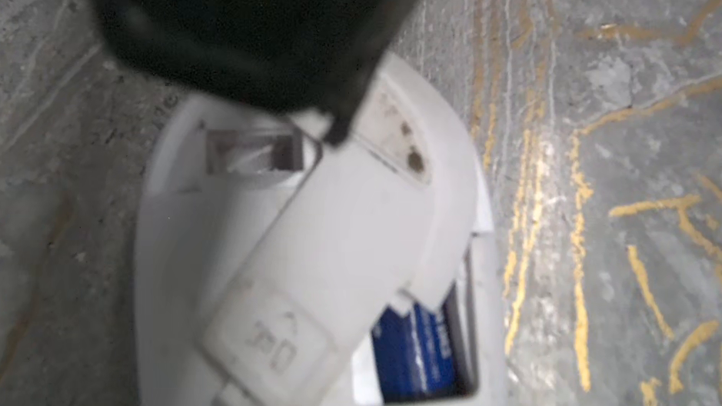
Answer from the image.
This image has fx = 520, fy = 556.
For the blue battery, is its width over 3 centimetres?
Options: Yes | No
No
